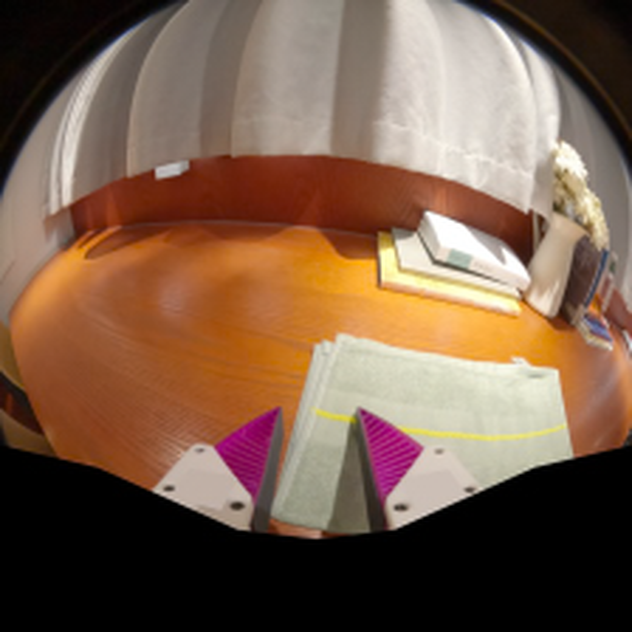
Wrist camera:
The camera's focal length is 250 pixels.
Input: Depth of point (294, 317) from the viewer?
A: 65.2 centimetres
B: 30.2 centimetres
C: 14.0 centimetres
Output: B
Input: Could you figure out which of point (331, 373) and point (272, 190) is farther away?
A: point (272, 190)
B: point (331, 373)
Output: A
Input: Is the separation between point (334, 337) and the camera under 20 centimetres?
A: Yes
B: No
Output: B
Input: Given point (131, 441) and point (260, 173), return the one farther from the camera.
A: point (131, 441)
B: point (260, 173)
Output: B
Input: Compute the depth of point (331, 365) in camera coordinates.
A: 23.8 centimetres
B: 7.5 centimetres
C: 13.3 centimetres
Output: A
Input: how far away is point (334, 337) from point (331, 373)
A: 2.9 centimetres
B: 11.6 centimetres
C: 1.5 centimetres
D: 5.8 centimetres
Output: D
